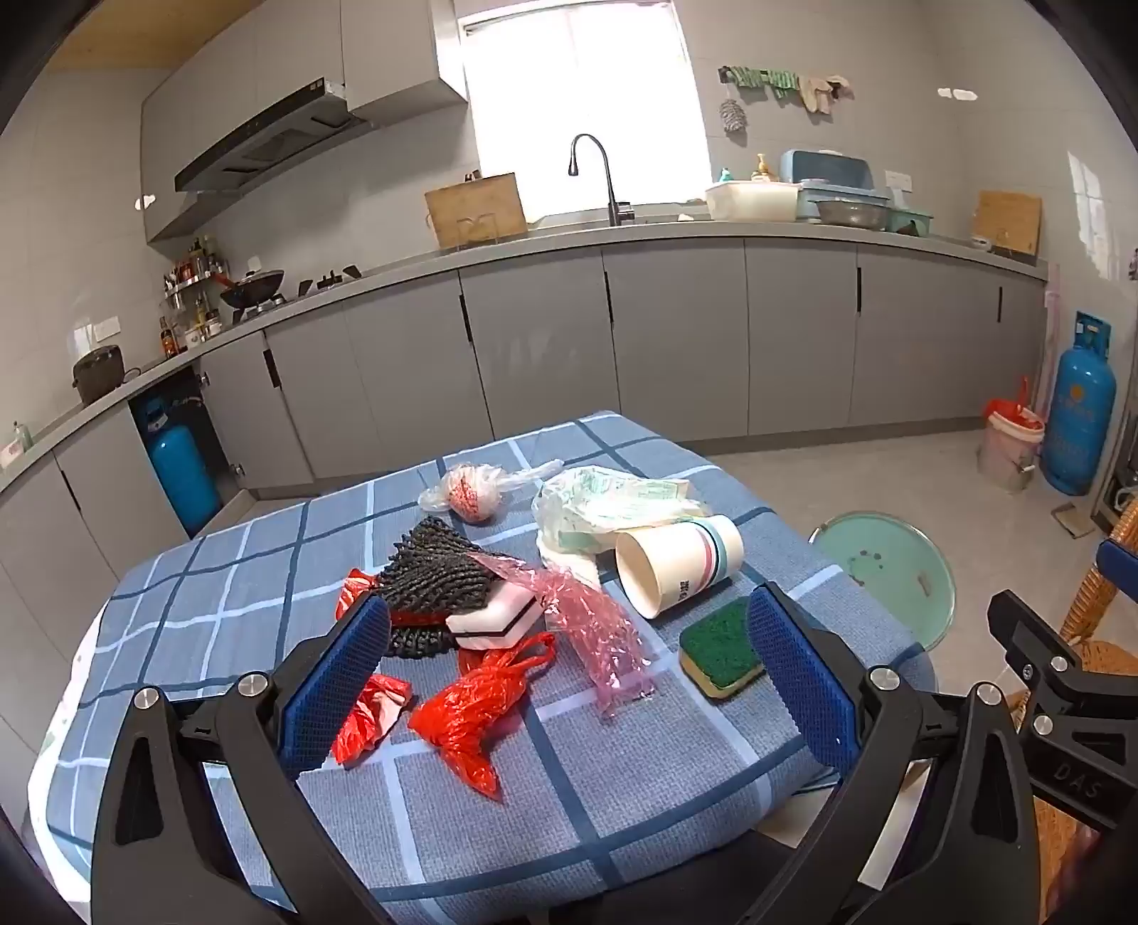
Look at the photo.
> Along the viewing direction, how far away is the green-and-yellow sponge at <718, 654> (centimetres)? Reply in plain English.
The estimated depth of the green-and-yellow sponge at <718, 654> from the camera is 24.8 centimetres.
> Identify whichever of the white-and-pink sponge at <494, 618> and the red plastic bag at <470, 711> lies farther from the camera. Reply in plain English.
Between the white-and-pink sponge at <494, 618> and the red plastic bag at <470, 711>, the more distant from the lens is the white-and-pink sponge.
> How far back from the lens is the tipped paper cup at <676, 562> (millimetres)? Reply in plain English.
The tipped paper cup at <676, 562> is at a depth of 298 millimetres.
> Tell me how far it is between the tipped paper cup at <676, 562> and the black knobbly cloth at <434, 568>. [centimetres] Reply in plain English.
The segment joining the tipped paper cup at <676, 562> and the black knobbly cloth at <434, 568> has a length of 18.1 centimetres.
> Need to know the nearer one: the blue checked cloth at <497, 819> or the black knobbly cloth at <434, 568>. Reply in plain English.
When the blue checked cloth at <497, 819> and the black knobbly cloth at <434, 568> are compared by distance to the camera, the closer is the blue checked cloth.
